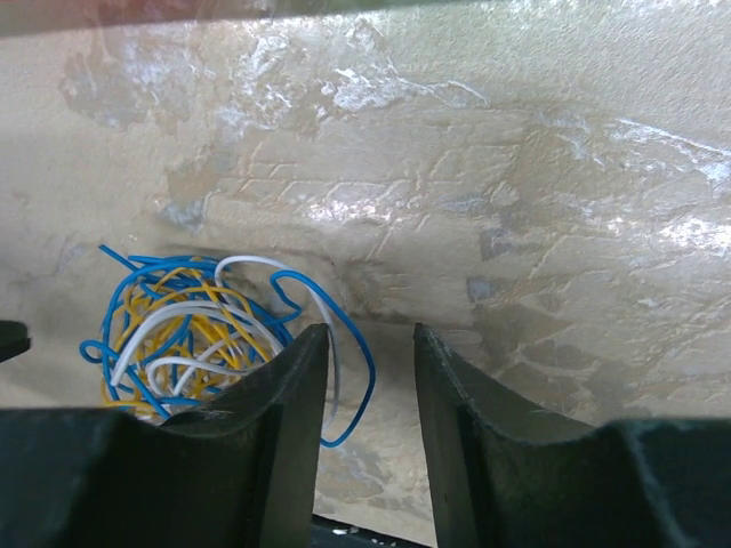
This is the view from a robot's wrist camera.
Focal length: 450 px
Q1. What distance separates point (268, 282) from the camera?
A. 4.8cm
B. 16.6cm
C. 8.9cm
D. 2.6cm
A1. B

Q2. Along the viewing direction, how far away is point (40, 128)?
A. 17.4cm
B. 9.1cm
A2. A

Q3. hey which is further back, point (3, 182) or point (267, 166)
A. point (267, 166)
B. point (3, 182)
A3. B

